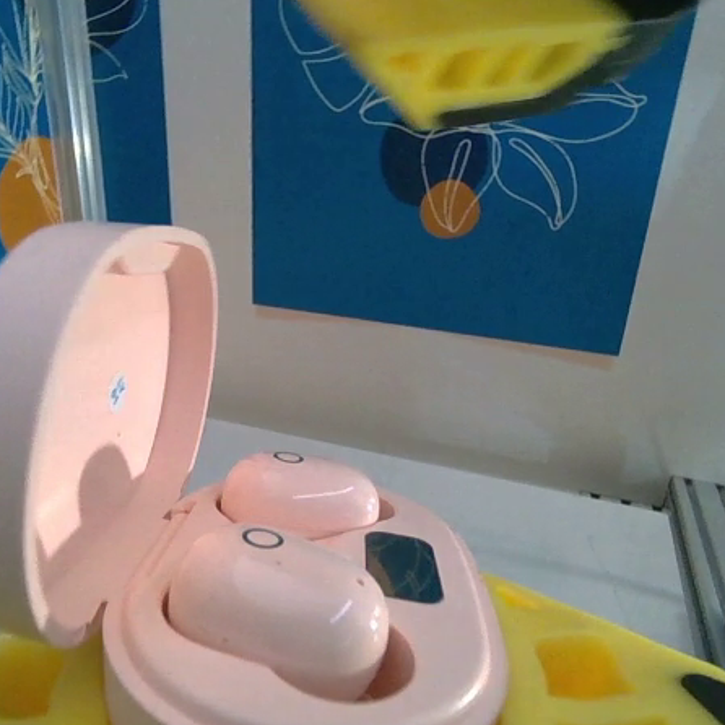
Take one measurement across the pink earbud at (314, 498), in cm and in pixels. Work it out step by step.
True span ~ 2.1 cm
Edges: (226, 479), (377, 512)
Span in pixels = sqrt((377 - 226)**2 + (512 - 479)**2) = 155 px
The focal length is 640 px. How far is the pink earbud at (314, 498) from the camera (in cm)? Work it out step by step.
Depth = focal length * true span / span in pixels = 640 * 2.1 / 155 = 8.7 cm
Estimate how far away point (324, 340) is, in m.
0.776
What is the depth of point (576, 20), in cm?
12.2
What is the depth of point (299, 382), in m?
0.810
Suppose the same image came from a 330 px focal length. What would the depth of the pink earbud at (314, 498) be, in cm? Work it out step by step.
Depth = focal length * true span / span in pixels = 330 * 2.1 / 155 = 4.5 cm
